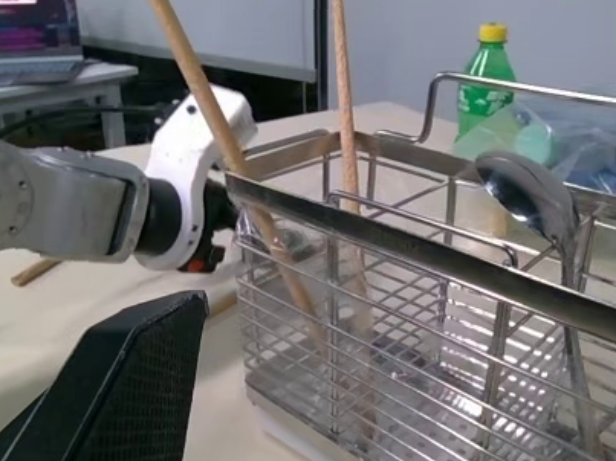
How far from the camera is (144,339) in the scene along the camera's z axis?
0.249 feet

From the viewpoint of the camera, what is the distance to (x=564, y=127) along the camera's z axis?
52.5cm

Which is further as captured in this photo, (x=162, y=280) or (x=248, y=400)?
(x=162, y=280)

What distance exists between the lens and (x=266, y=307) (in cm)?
27.8

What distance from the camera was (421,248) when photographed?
0.601ft

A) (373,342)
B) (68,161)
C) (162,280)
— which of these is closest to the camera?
(373,342)

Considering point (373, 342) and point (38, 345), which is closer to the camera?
point (373, 342)

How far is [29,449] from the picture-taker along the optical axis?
2.34 inches

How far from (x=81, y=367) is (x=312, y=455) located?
0.780 feet

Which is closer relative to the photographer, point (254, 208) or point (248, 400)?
point (254, 208)

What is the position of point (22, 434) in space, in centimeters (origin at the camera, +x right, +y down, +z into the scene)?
(-3.0, 2.1, 6.2)

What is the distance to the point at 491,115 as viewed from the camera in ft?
1.990

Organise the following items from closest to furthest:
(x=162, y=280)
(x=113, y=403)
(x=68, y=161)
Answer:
1. (x=113, y=403)
2. (x=68, y=161)
3. (x=162, y=280)

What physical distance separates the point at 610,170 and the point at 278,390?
326 millimetres

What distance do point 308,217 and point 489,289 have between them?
73 millimetres

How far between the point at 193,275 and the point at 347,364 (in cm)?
24.5

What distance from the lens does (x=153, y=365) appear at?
0.256ft

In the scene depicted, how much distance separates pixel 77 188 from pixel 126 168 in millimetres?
36

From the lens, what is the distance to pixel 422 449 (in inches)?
9.55

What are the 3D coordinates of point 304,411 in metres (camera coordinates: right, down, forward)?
(-0.001, 0.087, 0.284)

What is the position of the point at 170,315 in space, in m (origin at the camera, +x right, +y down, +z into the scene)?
(-0.020, 0.012, 0.087)

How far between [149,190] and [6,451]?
303 mm

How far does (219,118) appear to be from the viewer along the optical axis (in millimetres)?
270
